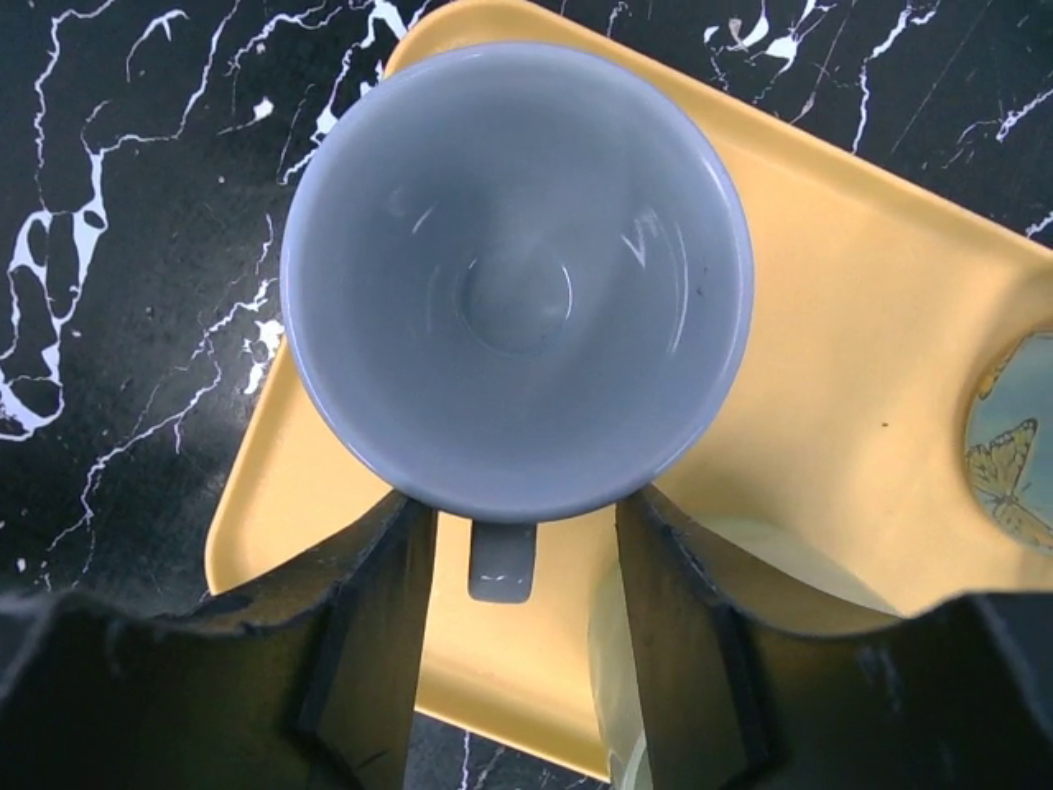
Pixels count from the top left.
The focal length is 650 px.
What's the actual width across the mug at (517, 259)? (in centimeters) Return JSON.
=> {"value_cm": 8.5}
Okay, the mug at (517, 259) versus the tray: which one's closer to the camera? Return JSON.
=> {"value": "mug"}
